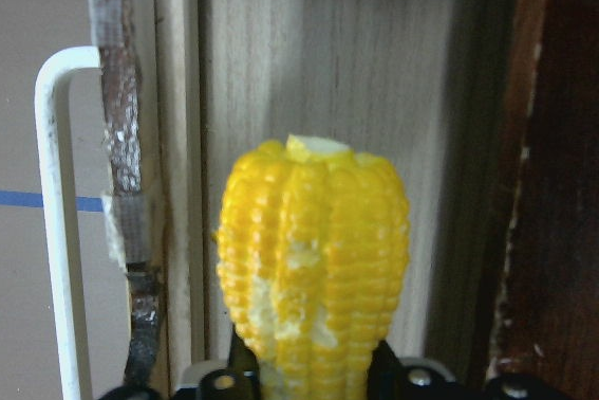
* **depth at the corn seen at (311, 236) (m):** 0.108
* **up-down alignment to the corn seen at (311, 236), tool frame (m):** up by 0.047
